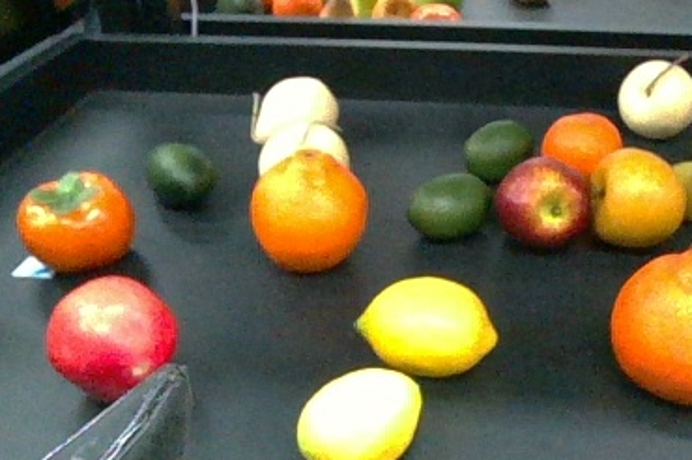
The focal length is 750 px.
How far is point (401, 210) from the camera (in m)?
0.737
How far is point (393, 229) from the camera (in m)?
0.708
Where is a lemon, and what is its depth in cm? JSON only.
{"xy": [427, 326], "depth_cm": 50.9}
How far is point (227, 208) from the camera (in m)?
0.744
